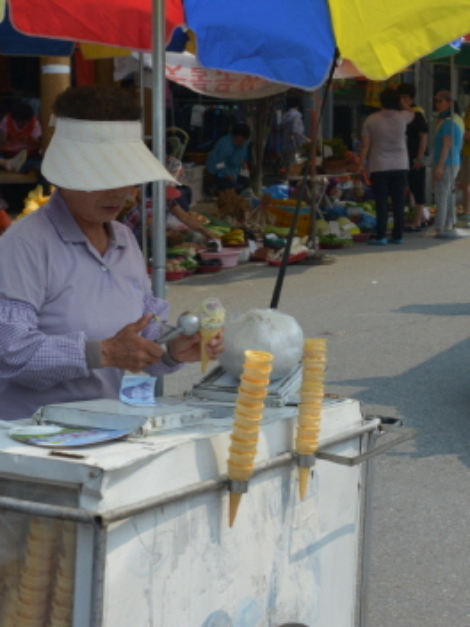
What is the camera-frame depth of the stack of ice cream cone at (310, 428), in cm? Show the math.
Edge pixels: (317, 337), (301, 500)
True size across the view ≈ 38.0 cm
Size in pixels = √((317 − 301)² + (500 − 337)²) = 164 px
Focal length ≈ 1100 px
Depth = focal length × true size / size in pixels = 1100 × 38.0 / 164 = 254.9 cm
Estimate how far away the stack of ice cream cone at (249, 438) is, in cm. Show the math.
Edge pixels: (260, 351), (228, 525)
True size across the view ≈ 38.0 cm
Size in pixels = √((260 − 228)² + (525 − 351)²) = 177 px
Depth = focal length × true size / size in pixels = 1100 × 38.0 / 177 = 236.2 cm
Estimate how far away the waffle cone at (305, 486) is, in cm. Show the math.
Edge pixels: (305, 467), (303, 500)
True size across the view ≈ 7.8 cm
Size in pixels = √((305 − 303)² + (500 − 467)²) = 33 px
Depth = focal length × true size / size in pixels = 1100 × 7.8 / 33 = 260.0 cm
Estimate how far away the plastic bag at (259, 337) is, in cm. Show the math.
Edge pixels: (219, 354), (303, 353)
True size across the view ≈ 21.3 cm
Size in pixels = √((303 − 219)² + (354 − 353)²) = 84 px
Depth = focal length × true size / size in pixels = 1100 × 21.3 / 84 = 278.9 cm
